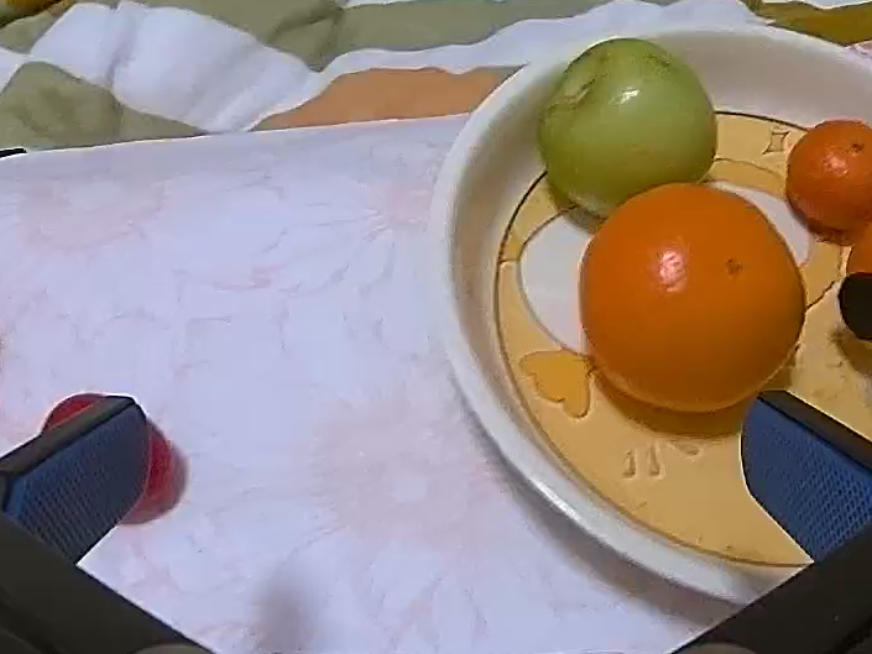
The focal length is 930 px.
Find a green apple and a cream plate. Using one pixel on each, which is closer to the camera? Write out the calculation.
Green apple: at (631, 121), depth ≈ 25.5 cm
Cream plate: at (658, 485), depth ≈ 22.7 cm
Depths: 22.7 < 25.5
Closer to the camera: cream plate
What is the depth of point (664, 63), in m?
0.26
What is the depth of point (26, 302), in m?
0.26
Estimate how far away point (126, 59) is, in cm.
54.5
